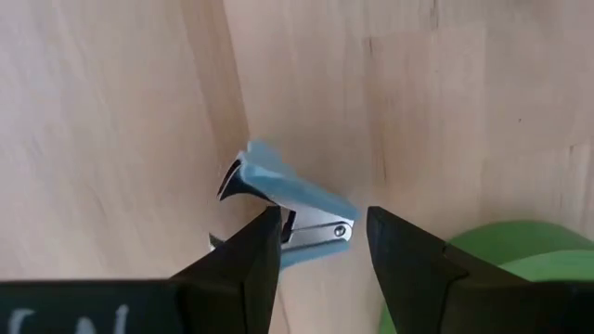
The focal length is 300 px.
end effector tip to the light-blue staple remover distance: 0.3 inches
